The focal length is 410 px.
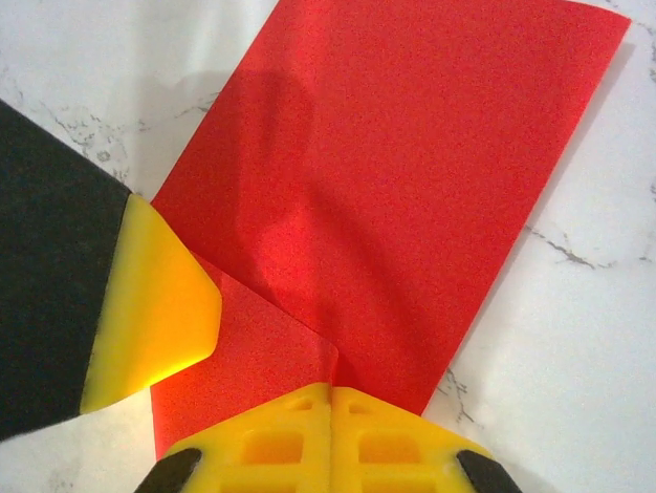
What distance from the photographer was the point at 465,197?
99 millimetres

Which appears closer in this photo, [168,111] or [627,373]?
[627,373]

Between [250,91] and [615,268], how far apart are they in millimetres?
106

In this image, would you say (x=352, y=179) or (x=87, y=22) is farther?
(x=87, y=22)

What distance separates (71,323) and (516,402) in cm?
8.5

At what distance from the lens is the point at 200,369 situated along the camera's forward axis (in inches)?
4.14

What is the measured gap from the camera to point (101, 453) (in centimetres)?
11.0

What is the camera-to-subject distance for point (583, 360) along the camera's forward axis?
0.279 feet

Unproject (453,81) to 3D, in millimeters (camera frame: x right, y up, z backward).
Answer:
(32, 42, -106)

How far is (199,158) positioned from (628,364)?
0.120 metres

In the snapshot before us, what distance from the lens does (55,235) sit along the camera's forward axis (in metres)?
0.061

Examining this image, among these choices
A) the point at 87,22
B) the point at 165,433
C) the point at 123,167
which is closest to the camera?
the point at 165,433

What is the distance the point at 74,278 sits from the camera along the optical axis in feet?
0.203

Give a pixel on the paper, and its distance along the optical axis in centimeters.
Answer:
[413,151], 10.5 centimeters

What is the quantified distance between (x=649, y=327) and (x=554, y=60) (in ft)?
0.214

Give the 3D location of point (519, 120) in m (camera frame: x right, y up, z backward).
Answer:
(0.046, 0.031, -0.100)

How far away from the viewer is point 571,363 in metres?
0.086

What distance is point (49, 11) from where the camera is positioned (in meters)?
0.169
